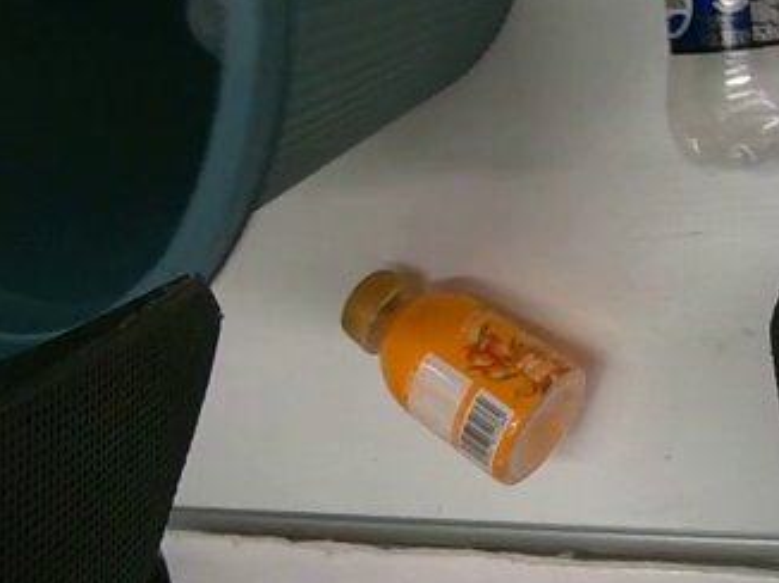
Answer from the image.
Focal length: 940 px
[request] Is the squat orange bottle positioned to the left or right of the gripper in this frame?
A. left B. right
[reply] A
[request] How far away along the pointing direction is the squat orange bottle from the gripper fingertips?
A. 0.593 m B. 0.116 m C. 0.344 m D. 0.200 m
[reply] B
